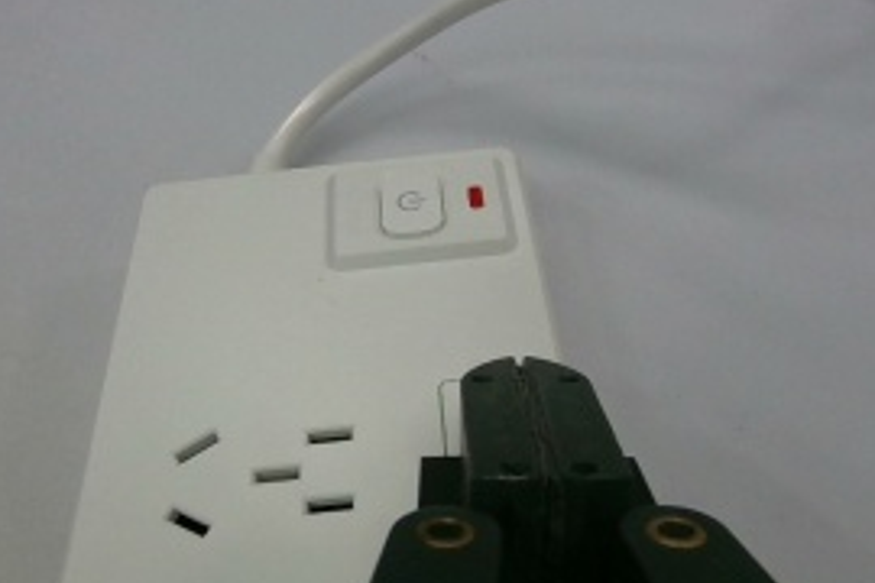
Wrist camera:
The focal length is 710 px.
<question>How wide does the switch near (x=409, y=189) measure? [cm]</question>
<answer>That'd be about 1.3 cm.</answer>
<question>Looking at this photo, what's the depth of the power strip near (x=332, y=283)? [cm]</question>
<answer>13.9 cm, roughly.</answer>
